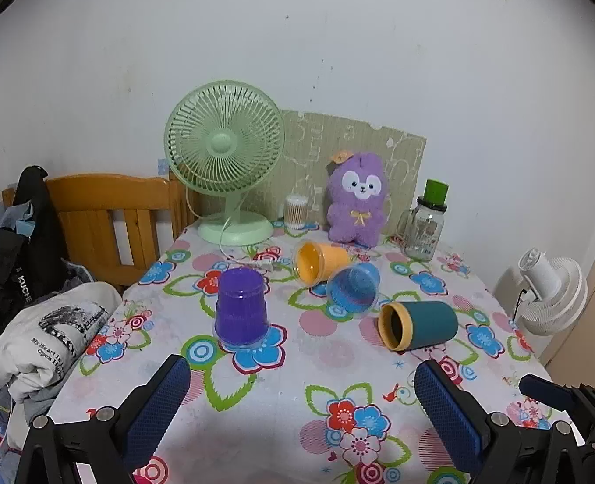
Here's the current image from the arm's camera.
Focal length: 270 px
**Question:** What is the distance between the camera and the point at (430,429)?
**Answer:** About 21.1cm.

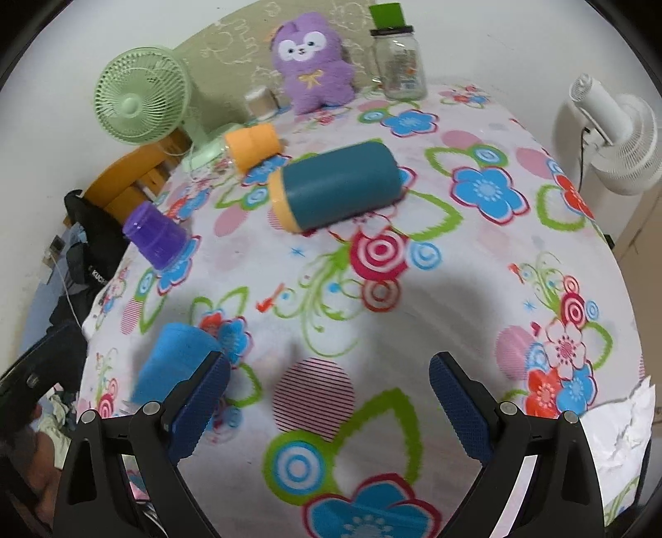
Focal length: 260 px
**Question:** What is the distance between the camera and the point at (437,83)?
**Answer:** About 36.4cm.

